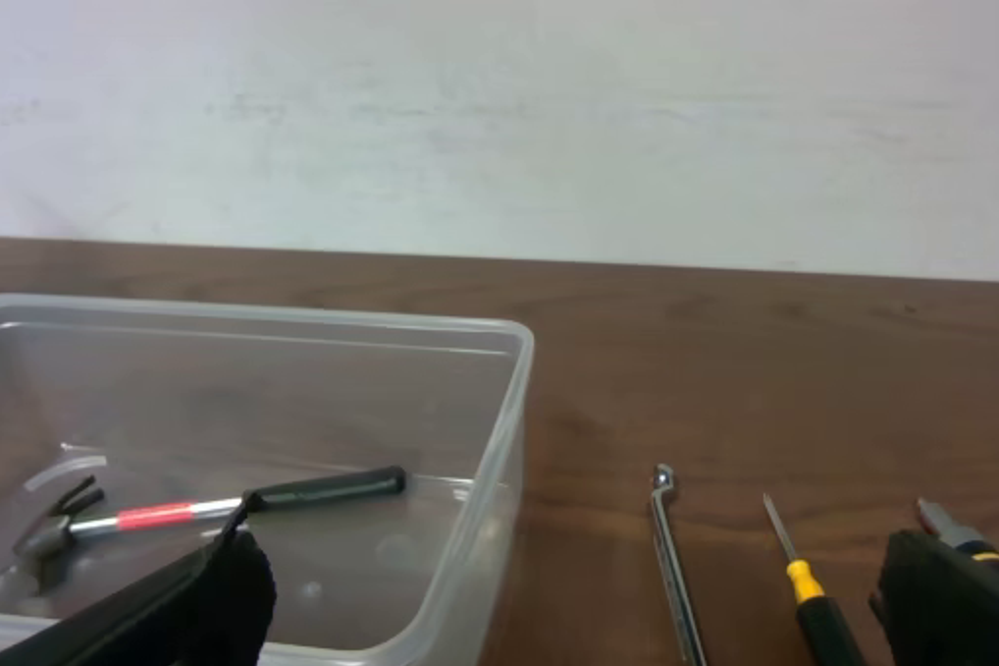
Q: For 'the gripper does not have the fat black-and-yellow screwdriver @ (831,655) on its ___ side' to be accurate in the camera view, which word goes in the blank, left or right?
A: left
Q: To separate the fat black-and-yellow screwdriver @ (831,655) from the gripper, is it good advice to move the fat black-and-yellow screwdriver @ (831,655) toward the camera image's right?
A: yes
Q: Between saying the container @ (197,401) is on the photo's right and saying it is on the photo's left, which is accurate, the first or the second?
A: the second
